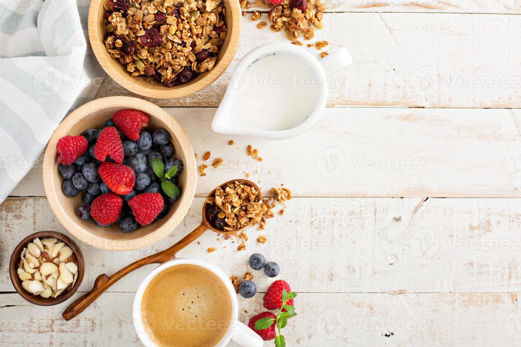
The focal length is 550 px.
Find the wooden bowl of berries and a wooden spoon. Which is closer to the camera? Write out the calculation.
Wooden bowl of berries: at (119, 173), depth ~ 38.8 cm
Wooden spoon: at (150, 259), depth ~ 45.0 cm
Comparison: 38.8 < 45.0
Closer: wooden bowl of berries
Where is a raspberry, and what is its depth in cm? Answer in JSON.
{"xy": [117, 177], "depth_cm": 38.7}
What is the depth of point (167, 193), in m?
0.408
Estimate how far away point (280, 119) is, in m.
0.431
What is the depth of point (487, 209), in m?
0.481
